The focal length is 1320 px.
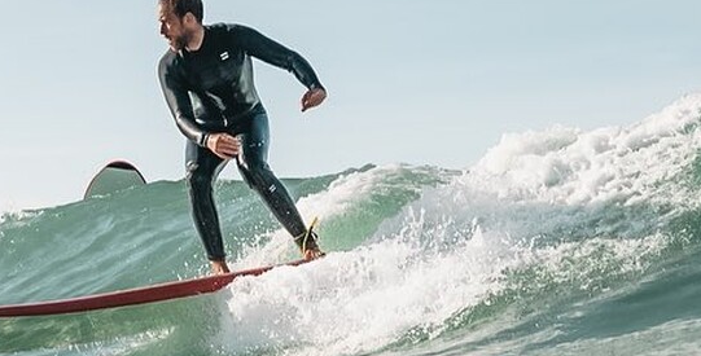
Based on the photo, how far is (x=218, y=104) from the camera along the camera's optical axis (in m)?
8.53

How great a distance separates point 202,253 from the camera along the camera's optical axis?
1313 cm

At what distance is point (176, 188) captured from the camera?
1759 cm

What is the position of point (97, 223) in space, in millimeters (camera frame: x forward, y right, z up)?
(16324, -3151, -565)

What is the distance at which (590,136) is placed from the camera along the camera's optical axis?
10080 millimetres

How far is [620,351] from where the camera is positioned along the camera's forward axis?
606cm

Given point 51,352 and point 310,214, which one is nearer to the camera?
point 51,352

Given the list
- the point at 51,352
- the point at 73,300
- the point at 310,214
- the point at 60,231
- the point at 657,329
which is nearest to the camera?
the point at 657,329

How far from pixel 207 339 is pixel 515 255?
6.60 ft

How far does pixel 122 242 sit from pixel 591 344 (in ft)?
31.1

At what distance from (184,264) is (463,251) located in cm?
498

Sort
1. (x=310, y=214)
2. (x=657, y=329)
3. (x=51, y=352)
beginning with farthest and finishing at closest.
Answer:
(x=310, y=214) → (x=51, y=352) → (x=657, y=329)

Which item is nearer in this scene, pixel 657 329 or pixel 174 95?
pixel 657 329

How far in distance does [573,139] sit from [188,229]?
18.6 feet

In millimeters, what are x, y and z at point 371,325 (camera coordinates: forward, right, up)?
(7861, 120, -875)

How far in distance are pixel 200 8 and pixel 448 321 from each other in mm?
2467

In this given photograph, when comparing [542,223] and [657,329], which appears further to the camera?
[542,223]

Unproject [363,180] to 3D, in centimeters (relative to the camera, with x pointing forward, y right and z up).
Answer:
(1289, 12, -3)

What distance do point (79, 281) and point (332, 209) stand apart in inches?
134

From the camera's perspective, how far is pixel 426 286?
813cm

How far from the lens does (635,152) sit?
9802 mm

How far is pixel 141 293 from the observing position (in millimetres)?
8169

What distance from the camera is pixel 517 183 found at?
31.2 ft
